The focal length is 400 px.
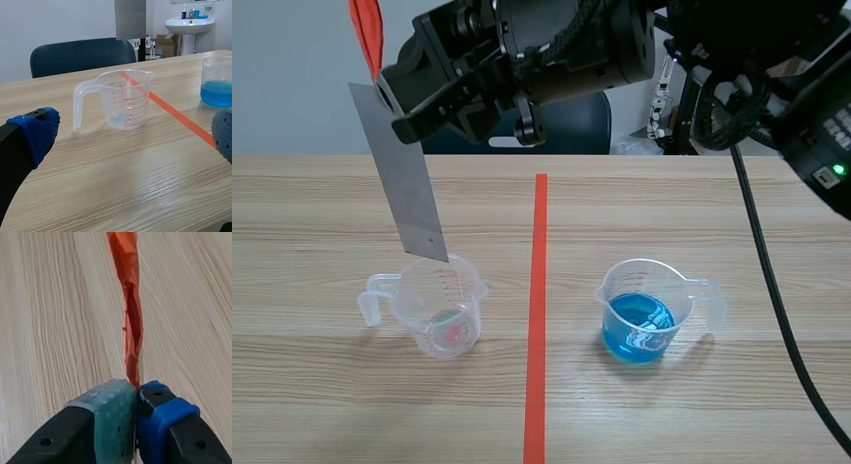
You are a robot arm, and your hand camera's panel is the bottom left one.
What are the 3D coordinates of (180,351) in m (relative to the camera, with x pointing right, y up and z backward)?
(0.079, -0.005, -0.490)

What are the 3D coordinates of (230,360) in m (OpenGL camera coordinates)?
(0.138, -0.015, -0.472)

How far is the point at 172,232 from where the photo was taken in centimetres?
63.1

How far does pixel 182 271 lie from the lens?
576mm

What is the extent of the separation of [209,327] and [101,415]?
1.389ft

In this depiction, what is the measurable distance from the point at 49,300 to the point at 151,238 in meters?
0.185

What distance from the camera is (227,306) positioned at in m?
0.526

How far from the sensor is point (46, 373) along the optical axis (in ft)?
1.621

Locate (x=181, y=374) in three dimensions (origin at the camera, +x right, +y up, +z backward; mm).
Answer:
(77, -31, -469)

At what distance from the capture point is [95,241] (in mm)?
637

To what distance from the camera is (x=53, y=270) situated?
606 millimetres

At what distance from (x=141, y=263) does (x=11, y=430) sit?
29.7 centimetres

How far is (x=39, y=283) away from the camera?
0.592 metres

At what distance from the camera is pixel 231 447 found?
1.322 feet

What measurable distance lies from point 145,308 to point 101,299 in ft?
0.206

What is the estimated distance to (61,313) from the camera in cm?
55.2

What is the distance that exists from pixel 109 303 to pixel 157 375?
0.441 ft
